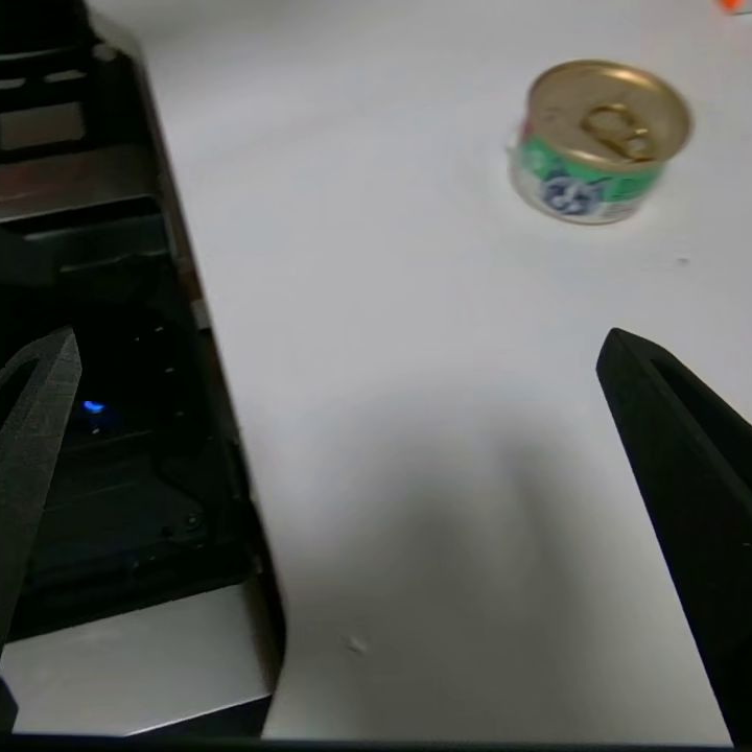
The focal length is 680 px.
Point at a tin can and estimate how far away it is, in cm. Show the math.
Position in the image: (604, 132)
Edge pixels: (579, 223), (623, 65)
Apparent size = sqrt((623 - 579)**2 + (223 - 65)**2) = 164 px
True size ~ 6.7 cm
Depth = focal length * true size / apparent size = 680 * 6.7 / 164 = 27.8 cm
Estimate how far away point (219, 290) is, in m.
0.27
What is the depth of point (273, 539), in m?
0.22
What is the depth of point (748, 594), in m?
0.08
